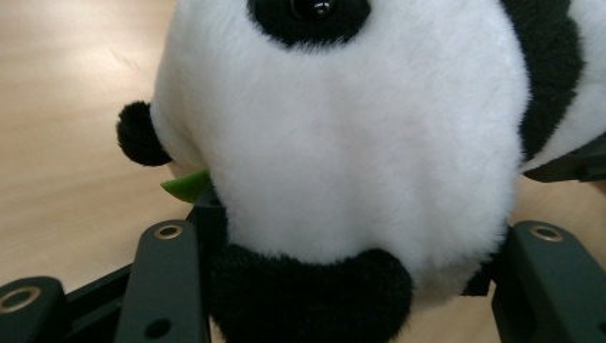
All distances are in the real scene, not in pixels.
Let me check the distance from the spot at pixel (530, 323) to the spot at pixel (420, 103). Answer in a sentence.
As the crow flies, the spot at pixel (530, 323) to the spot at pixel (420, 103) is 51mm.

quick q: the spot at pixel (530, 323) under 100mm from the cam?
yes

Quick one: depth of the spot at pixel (495, 329)? Answer in a sentence.
Seen from the camera, the spot at pixel (495, 329) lies at a depth of 216mm.

